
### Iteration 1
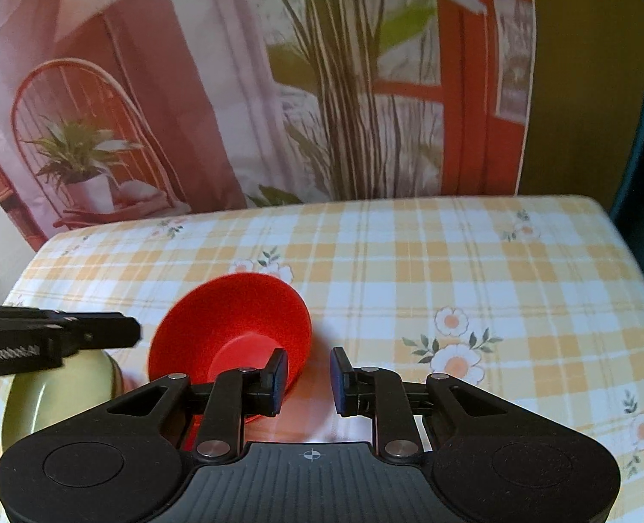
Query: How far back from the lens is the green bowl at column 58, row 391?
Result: 20.6 cm.
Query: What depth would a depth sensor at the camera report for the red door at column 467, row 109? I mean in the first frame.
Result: 30.9 cm.
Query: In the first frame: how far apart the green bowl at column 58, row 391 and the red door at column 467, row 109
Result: 52.0 cm.

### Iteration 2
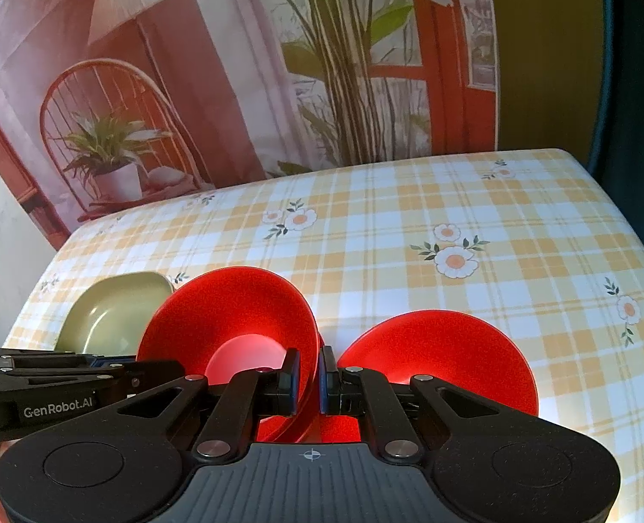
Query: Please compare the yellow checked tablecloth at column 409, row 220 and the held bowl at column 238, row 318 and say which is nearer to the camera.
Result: The held bowl.
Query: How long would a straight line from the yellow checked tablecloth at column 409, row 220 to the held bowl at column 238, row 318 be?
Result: 20.7 cm.
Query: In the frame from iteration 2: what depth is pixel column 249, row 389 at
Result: 8.1 cm.
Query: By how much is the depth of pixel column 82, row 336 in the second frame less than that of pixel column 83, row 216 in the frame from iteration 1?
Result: 30.0 cm.
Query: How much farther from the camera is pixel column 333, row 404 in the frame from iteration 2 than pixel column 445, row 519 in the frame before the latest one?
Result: 6.0 cm.
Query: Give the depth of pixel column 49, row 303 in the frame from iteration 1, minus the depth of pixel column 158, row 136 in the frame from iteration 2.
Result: -16.6 cm.
